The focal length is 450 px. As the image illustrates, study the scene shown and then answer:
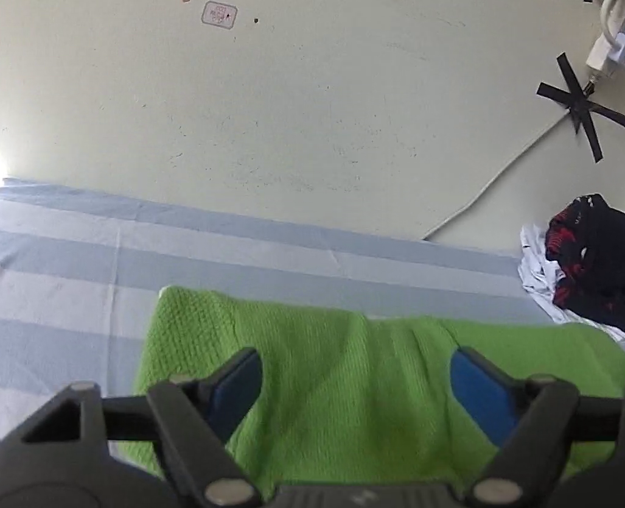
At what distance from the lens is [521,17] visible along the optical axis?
1.546 feet

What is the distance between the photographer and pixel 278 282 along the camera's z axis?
1.362 feet

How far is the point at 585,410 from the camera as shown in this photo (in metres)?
0.077

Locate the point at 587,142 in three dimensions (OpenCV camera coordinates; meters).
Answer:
(0.421, -0.175, 0.593)

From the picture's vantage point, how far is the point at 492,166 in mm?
581

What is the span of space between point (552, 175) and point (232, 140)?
0.469 metres

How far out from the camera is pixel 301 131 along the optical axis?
0.502m

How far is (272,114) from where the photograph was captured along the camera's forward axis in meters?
0.483

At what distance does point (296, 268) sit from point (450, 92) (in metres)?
0.286

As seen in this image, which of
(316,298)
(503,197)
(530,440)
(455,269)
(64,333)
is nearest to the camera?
(530,440)

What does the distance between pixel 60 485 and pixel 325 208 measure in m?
0.517

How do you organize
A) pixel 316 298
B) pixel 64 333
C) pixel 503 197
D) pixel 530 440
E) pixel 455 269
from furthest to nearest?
pixel 503 197 → pixel 455 269 → pixel 316 298 → pixel 64 333 → pixel 530 440

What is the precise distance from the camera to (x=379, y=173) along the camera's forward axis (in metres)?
0.552

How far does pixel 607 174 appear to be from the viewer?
0.639 meters

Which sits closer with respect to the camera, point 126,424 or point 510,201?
point 126,424

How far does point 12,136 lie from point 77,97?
94 mm

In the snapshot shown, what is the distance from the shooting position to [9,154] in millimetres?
429

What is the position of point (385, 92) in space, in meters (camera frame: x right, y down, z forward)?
(0.082, -0.187, 0.495)

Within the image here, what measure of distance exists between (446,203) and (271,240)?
25.7cm

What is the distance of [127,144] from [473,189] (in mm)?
448

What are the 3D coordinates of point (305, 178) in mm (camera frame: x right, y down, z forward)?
(-9, -89, 534)

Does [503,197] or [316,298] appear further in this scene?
[503,197]

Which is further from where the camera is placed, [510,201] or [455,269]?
[510,201]
